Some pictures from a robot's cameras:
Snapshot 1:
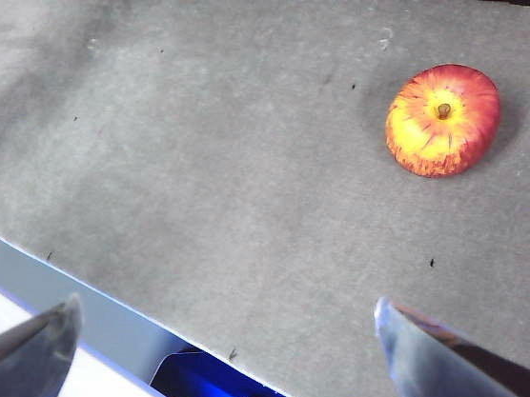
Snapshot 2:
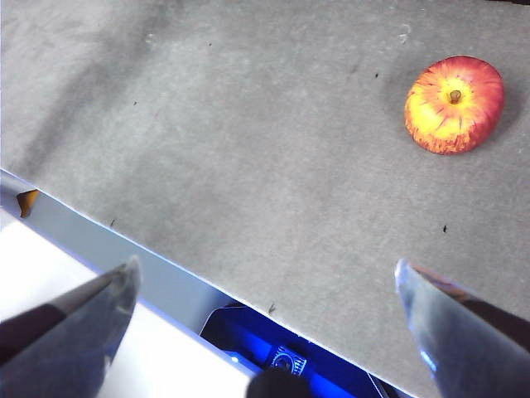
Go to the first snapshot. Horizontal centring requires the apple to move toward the left.
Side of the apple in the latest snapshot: right.
